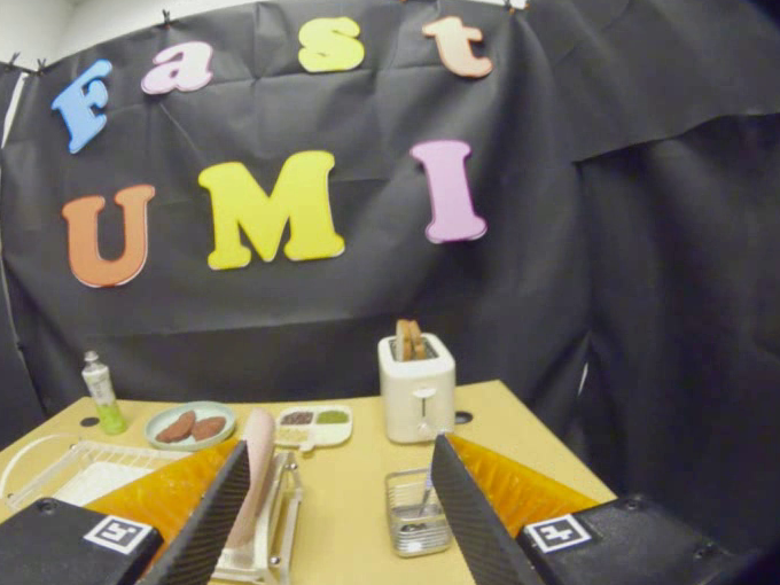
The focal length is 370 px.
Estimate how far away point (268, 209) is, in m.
0.881
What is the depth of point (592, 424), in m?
0.839
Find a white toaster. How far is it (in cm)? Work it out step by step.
Position in the image: (419, 381)
Edge pixels: (381, 391), (455, 384)
Size in the image = sqrt((455 - 381)^2 + (391 - 384)^2) = 74 px
Physical size: about 12.5 cm
Distance from the camera = focal length * physical size / size in the image = 370 * 12.5 / 74 = 62.5 cm
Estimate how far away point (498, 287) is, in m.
0.911
